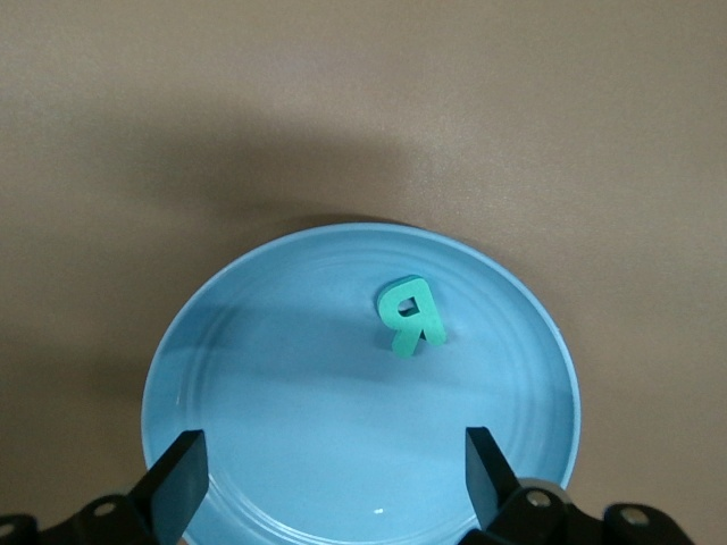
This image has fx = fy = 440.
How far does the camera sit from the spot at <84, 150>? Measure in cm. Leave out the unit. 19.1
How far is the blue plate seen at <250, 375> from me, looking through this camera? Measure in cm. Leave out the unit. 21.0
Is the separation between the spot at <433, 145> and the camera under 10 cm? no
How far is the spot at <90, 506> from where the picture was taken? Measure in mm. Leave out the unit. 102
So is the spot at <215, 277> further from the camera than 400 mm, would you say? no
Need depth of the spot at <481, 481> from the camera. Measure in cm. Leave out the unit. 12.8
